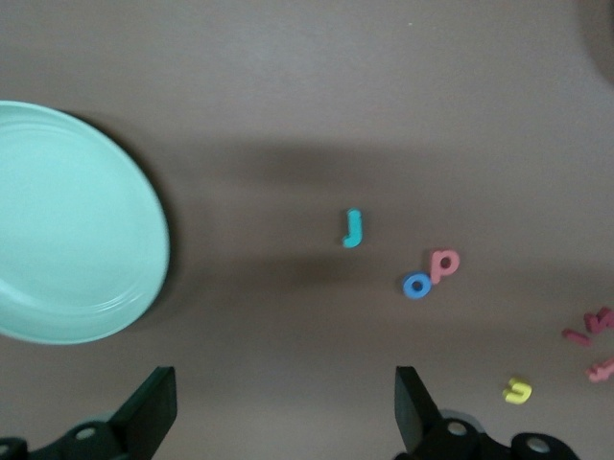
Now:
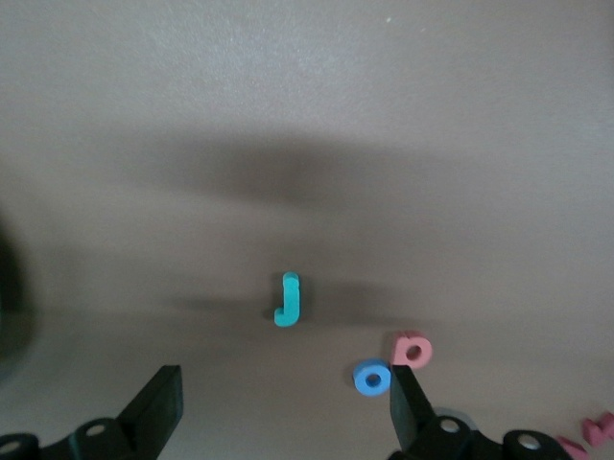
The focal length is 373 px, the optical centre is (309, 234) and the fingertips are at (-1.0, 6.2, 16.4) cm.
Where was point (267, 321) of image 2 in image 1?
[337, 246]
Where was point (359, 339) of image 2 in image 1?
[405, 255]
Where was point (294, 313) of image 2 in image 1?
[357, 238]
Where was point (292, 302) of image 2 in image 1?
[356, 230]
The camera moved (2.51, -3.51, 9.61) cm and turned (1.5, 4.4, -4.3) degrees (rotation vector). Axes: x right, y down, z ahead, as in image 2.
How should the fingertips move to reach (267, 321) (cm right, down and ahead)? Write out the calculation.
Same point in image 1: (337, 246)
Lens distortion: small
Corrected for the turn = (337, 246) rotated by (-1.5, -4.4, 4.3) degrees = (307, 257)
Shift in y = 257 − 321 = -64 px
Pixels from centre = 257 − 234 = 23 px
Depth = (focal length × move down − pixels from centre × move ahead) / shift = (373 × (-3.51) − 23 × 9.61) / (-64) = (-1309.23 − 221.03) / (-64) = -1530.26 / (-64) = 23.9 cm
Right of the camera = (x − centre x) × depth / focal length = (267 − 309) × 23.9 / 373 = -2.7 cm
Down from the camera = (y − centre y) × depth / focal length = (321 − 234) × 23.9 / 373 = 5.6 cm
Offset = (right, down, depth) − fingertips = (-2.7, 5.6, 23.9) − (-1.0, 6.2, 16.4) = (-1.7, -0.6, 7.5) cm
Would closing now pinch that exact spot? no
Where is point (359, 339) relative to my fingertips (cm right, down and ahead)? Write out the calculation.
Same point in image 1: (405, 255)
Lens distortion: small
Corrected for the turn = (405, 255) rotated by (-1.5, -4.4, 4.3) degrees = (373, 270)
Shift in y = 270 − 339 = -69 px
Pixels from centre = 270 − 234 = 36 px
Depth = (focal length × move down − pixels from centre × move ahead) / shift = (373 × (-3.51) − 36 × 9.61) / (-69) = (-1309.23 − 345.96) / (-69) = -1655.19 / (-69) = 24.0 cm
Right of the camera = (x − centre x) × depth / focal length = (359 − 309) × 24.0 / 373 = 3.2 cm
Down from the camera = (y − centre y) × depth / focal length = (339 − 234) × 24.0 / 373 = 6.8 cm
Offset = (right, down, depth) − fingertips = (3.2, 6.8, 24.0) − (-1.0, 6.2, 16.4) = (4.2, 0.6, 7.6) cm
Would closing now pinch that exact spot? no
